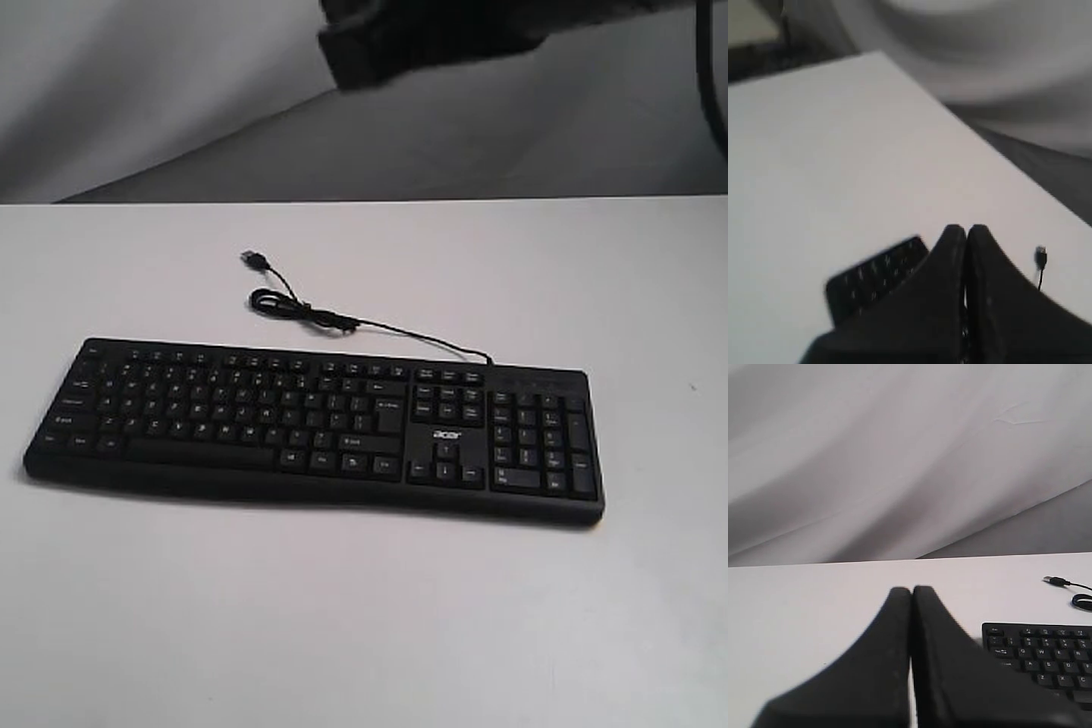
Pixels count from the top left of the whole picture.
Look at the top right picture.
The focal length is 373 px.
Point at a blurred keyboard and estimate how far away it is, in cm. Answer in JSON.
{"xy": [875, 277], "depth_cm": 50.1}
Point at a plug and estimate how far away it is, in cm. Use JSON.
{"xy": [1042, 257], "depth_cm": 55.2}
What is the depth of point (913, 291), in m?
0.075
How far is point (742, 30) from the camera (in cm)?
100.6
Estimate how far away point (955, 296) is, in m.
0.074
